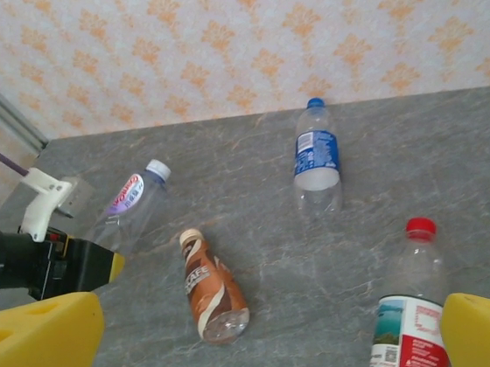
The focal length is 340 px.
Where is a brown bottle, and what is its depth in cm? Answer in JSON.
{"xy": [219, 308], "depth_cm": 36.6}
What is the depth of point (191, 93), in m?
0.67
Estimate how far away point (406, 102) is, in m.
0.57
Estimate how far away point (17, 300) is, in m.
0.53
